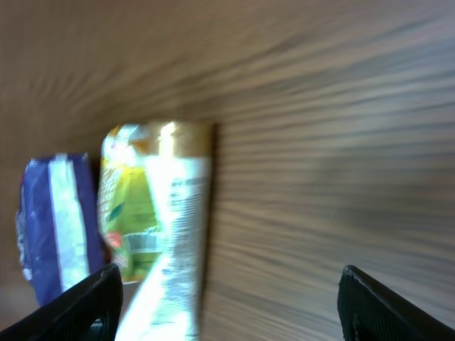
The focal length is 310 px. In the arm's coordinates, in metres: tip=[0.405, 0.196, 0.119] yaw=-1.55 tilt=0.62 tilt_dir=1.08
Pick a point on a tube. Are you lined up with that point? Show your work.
Tube: at (176, 227)
Going straight down, the gripper lands at: (331, 199)
Gap right in the image ~ -0.097 m
Gap up in the image ~ -0.025 m
Image right, in the arm's axes = (cos(yaw), sin(yaw)) = (cos(-1.55), sin(-1.55)) = (0.021, -1.000)
Image up, in the arm's axes = (-sin(yaw), cos(yaw)) = (1.000, 0.021)
Move = gap right * image right + gap up * image up = -0.097 * (0.021, -1.000) + (-0.025) * (1.000, 0.021) = (-0.027, 0.096) m
Goal = tip + move = (0.405, 0.196) + (-0.027, 0.096) = (0.378, 0.292) m
Distance to move = sqrt((-0.027)**2 + 0.096**2) = 0.100 m
Lined up (within 0.02 m)? 0.100 >= 0.02, so no
